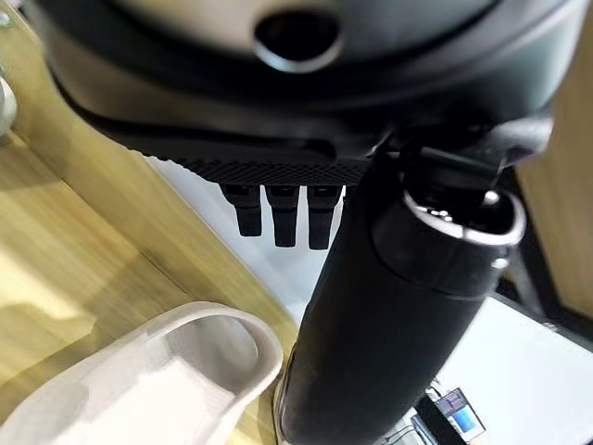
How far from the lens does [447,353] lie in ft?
0.222

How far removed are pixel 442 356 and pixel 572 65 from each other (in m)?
0.204

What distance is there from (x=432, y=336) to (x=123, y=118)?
77 mm

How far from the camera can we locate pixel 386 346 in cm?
6.6

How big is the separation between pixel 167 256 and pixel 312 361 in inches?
12.01

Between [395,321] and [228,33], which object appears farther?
[395,321]

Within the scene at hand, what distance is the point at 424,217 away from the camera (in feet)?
0.166

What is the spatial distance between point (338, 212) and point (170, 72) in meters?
0.129

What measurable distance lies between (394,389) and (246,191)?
9.9 cm

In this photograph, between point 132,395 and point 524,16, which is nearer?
point 524,16

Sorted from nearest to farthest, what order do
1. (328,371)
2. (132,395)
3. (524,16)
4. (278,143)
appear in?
(524,16), (278,143), (328,371), (132,395)

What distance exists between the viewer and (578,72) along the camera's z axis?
16.7 centimetres

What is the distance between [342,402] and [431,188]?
0.214ft

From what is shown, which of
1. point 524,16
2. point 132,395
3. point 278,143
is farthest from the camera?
point 132,395

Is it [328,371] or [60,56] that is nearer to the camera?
[60,56]

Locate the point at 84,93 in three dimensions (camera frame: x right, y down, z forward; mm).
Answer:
(-41, -25, 50)

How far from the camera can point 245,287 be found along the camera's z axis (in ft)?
1.232

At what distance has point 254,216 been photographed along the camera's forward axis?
169mm

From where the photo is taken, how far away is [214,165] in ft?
0.238

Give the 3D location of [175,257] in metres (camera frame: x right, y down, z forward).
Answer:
(-0.162, 0.029, 0.337)

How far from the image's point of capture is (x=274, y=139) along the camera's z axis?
5.6 cm

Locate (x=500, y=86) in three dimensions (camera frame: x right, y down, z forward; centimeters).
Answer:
(3.0, -2.3, 4.4)

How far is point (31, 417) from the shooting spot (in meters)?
0.123
